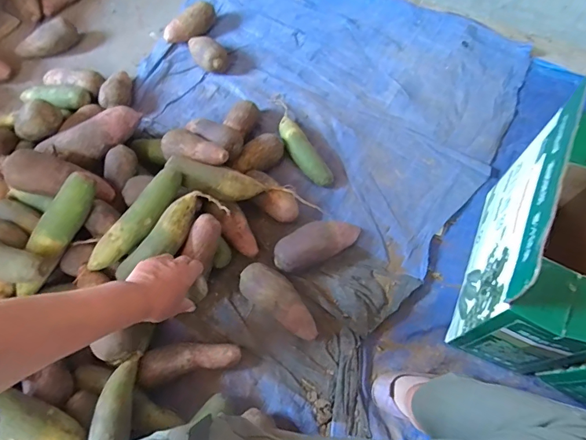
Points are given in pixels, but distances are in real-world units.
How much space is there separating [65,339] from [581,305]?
0.572 m

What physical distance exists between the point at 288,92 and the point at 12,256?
0.663 meters

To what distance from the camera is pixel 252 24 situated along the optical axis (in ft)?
3.548

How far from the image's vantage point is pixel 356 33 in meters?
1.041

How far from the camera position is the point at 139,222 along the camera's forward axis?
698 millimetres

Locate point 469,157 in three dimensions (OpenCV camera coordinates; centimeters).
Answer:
(38.4, -13.7, 88.5)

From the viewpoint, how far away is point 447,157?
874 mm

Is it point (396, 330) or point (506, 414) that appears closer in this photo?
point (506, 414)

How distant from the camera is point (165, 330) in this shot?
29.42 inches

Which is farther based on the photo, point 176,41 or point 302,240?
point 176,41

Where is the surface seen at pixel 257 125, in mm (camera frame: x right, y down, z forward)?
(-82, -223, 954)

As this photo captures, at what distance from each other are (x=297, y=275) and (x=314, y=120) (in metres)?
0.382

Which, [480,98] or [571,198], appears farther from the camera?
[480,98]

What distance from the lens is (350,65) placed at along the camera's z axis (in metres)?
1.008

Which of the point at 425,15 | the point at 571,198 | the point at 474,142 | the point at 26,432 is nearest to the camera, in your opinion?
the point at 26,432

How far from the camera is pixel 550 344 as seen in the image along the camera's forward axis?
525 millimetres

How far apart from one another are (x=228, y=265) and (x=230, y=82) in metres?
0.473

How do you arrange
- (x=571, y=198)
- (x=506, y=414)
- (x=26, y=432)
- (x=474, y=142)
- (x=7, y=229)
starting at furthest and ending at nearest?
1. (x=474, y=142)
2. (x=571, y=198)
3. (x=7, y=229)
4. (x=26, y=432)
5. (x=506, y=414)

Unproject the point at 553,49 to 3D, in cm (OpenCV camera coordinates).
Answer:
(62.3, -40.7, 97.0)

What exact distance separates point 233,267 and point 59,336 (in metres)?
0.454

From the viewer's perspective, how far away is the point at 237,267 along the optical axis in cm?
80.2

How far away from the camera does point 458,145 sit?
901 mm

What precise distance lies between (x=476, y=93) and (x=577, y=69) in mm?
253
